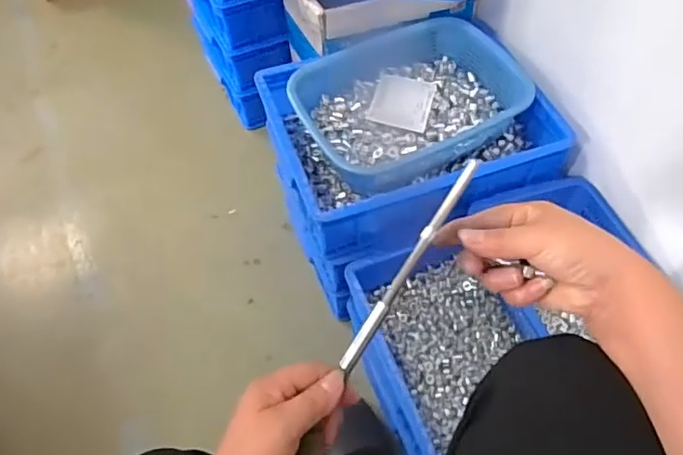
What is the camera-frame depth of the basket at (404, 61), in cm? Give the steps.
Edges: (314, 143), (514, 59)
Real span across the view ~ 34.0 cm
Apparent span = sqrt((514 - 314)**2 + (143 - 59)**2) = 217 px
Focal length ~ 560 px
Depth = focal length * real span / apparent span = 560 * 34.0 / 217 = 87.7 cm
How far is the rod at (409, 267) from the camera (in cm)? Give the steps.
Edges: (476, 159), (342, 372)
Real span across the view ~ 18.9 cm
Apparent span = sqrt((476 - 342)**2 + (372 - 159)**2) = 252 px
Depth = focal length * real span / apparent span = 560 * 18.9 / 252 = 42.0 cm
